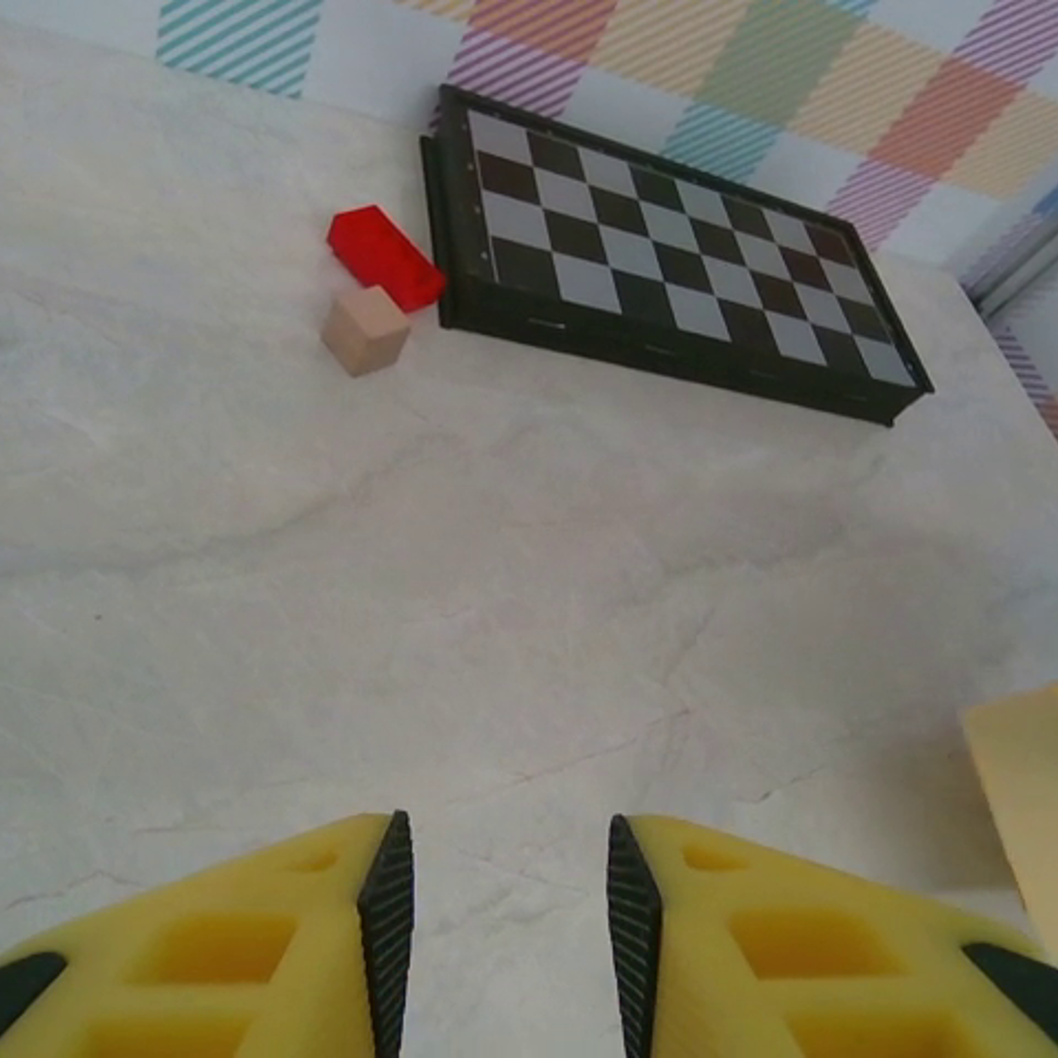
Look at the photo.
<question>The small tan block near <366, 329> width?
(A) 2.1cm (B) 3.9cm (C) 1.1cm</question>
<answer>B</answer>
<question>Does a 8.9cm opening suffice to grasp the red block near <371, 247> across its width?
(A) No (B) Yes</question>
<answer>B</answer>
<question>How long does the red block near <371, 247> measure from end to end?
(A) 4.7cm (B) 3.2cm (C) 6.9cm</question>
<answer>C</answer>
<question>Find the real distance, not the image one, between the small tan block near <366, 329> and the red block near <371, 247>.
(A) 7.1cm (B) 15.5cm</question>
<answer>A</answer>
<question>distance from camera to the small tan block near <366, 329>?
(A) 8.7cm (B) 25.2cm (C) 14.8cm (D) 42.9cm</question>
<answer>D</answer>
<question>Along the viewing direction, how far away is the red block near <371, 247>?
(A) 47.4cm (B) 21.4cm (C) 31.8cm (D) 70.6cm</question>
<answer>A</answer>
